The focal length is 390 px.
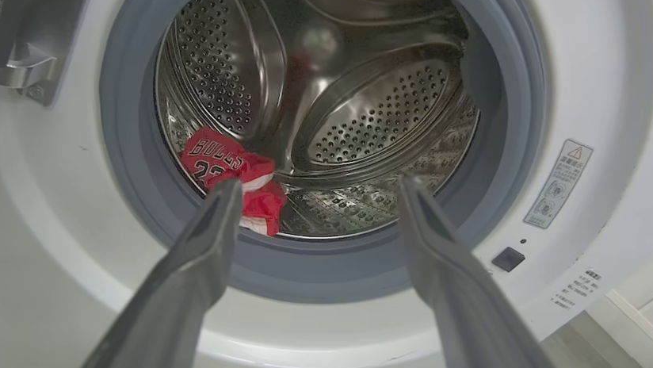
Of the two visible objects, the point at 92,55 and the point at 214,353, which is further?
the point at 214,353

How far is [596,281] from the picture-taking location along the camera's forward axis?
36.4 centimetres

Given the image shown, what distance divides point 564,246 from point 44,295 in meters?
0.487

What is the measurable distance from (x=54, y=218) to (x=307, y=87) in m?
0.443

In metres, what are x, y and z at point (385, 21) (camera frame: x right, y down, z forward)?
(0.095, -0.264, 0.624)

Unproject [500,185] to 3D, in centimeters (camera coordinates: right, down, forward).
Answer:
(14.6, 0.2, 32.9)

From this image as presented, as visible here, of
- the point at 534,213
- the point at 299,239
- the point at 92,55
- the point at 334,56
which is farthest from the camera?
the point at 334,56

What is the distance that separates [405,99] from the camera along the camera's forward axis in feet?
2.340

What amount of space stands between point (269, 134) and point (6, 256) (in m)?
0.454

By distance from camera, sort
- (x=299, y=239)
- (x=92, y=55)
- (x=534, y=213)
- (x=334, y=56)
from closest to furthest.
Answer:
(x=92, y=55) < (x=534, y=213) < (x=299, y=239) < (x=334, y=56)

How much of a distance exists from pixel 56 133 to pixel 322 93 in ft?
1.493

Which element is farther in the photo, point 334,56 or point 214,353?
point 334,56

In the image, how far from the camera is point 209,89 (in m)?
0.688

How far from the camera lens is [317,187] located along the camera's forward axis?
0.765 metres

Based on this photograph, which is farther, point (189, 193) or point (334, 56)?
point (334, 56)

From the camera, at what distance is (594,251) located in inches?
13.57

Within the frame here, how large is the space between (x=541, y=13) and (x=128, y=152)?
1.062ft

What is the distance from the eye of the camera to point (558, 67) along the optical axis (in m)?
0.277

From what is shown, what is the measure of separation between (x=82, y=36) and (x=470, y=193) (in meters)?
0.336

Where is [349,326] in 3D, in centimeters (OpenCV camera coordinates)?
(2.4, 15.2, 42.6)

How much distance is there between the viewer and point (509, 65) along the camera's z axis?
273mm

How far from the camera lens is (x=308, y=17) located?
0.612 m

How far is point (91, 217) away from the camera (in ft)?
1.140
